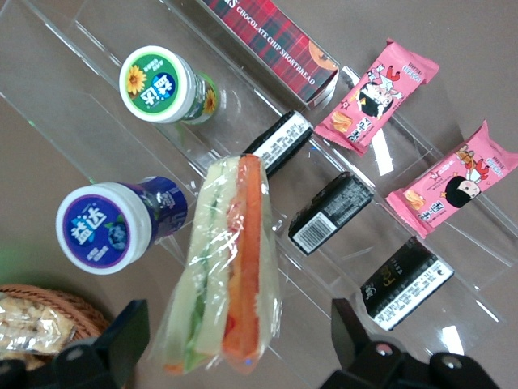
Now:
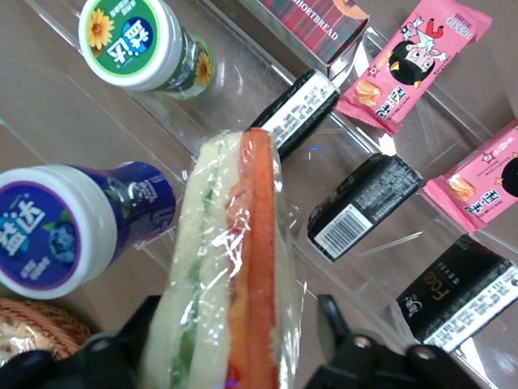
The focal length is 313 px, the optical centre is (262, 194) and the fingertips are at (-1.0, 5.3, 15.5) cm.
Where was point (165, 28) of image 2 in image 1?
[184, 81]
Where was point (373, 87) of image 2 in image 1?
[345, 117]
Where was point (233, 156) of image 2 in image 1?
[232, 175]
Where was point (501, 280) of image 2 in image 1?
[430, 270]
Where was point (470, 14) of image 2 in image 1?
[421, 63]
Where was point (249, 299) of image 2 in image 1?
[242, 275]
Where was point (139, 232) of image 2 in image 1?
[163, 230]
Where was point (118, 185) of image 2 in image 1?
[150, 196]
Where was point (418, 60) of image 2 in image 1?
[380, 97]
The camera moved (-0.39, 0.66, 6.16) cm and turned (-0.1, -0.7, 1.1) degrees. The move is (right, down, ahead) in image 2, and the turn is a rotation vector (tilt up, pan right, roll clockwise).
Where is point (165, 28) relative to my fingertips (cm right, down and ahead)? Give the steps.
In image 1: (184, 81)
Lens distortion: small
With the camera's turn undone = (184, 81) rotated by (0.1, 0.7, -1.1) degrees = (186, 82)
Shift in y = 82 − 28 = 54 px
Pixels from centre = 82 − 194 = -112 px
Depth = (focal length × move down − pixels from centre × move ahead) ÷ shift = (313 × 0.66 − (-112) × 6.16) ÷ 54 = (206.58 − (-689.92)) ÷ 54 = 896.5 ÷ 54 = 16.6 cm
Right of the camera = (x − centre x) × depth ÷ focal length = (165 − 262) × 16.6 ÷ 313 = -5.1 cm
Down from the camera = (y − centre y) × depth ÷ focal length = (28 − 194) × 16.6 ÷ 313 = -8.8 cm
From the fingertips = (right, down, depth) − fingertips = (-5.1, -8.8, 16.6) − (-1.0, 5.3, 15.5) = (-4.1, -14.1, 1.1) cm
If I closed now, would that point be between the fingertips? no
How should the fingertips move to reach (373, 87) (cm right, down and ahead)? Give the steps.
In image 1: (345, 117)
Lens distortion: small
With the camera's turn undone = (345, 117) rotated by (0.1, 0.7, -1.1) degrees = (348, 115)
Shift in y = 115 − 87 = 28 px
Pixels from centre = 115 − 194 = -79 px
Depth = (focal length × move down − pixels from centre × move ahead) ÷ shift = (313 × 0.66 − (-79) × 6.16) ÷ 28 = (206.58 − (-486.64)) ÷ 28 = 693.22 ÷ 28 = 24.8 cm
Right of the camera ≈ 8.9 cm
Down from the camera ≈ -8.6 cm
From the fingertips = (right, down, depth) − fingertips = (8.9, -8.6, 24.8) − (-1.0, 5.3, 15.5) = (9.9, -13.9, 9.3) cm
If I closed now, would that point be between the fingertips? no
